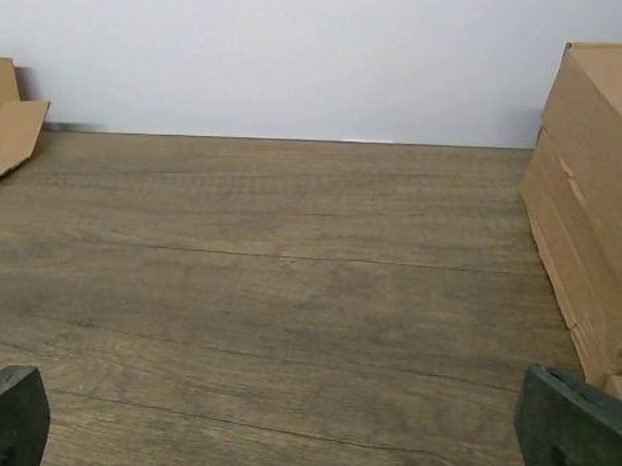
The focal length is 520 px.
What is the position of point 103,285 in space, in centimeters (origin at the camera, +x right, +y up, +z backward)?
(-12.8, -3.3, -30.9)

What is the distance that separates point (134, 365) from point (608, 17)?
43.1 centimetres

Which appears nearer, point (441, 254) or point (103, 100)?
point (441, 254)

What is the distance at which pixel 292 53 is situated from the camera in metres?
0.46

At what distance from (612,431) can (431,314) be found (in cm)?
21.4

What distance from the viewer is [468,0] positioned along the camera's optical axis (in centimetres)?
41.8

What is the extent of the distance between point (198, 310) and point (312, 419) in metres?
0.09

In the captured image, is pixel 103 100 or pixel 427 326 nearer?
pixel 427 326

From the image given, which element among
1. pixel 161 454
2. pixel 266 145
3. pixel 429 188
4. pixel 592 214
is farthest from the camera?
pixel 266 145

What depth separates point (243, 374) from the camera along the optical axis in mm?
255

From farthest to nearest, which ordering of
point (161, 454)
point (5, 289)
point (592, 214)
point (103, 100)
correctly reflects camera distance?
point (103, 100) → point (5, 289) → point (592, 214) → point (161, 454)

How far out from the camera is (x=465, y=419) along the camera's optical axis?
23.5 cm

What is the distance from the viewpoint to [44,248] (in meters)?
0.34

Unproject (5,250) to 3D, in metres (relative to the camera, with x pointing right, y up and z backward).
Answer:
(-0.210, -0.012, -0.339)

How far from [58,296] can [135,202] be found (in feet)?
0.35

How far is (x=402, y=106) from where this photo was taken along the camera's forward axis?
0.48 meters

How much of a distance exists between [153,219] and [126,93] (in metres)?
0.20

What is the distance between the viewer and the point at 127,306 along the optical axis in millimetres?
294

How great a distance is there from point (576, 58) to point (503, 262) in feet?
0.43

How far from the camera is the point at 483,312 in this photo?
0.29 m

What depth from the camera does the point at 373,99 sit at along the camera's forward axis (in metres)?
0.48

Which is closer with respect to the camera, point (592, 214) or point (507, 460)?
point (507, 460)

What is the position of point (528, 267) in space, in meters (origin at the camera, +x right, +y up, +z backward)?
(0.130, -0.020, -0.319)
